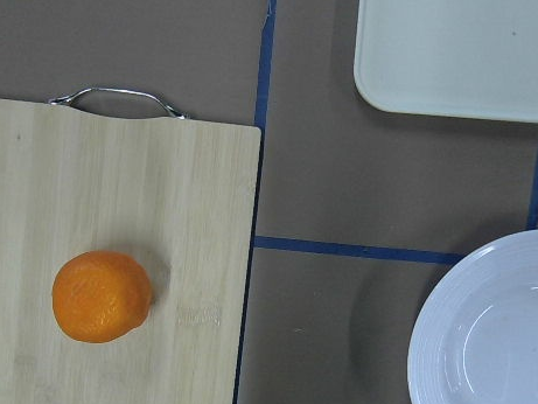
- What's the minimum gripper opening that fits around the orange, in mm? A rough figure will do.
- 74 mm
- Give me the depth of the orange. (in mm) A rough figure will do.
- 407 mm
- Could you estimate how far the white round plate is from the camera, in mm? A rough figure will do.
- 473 mm
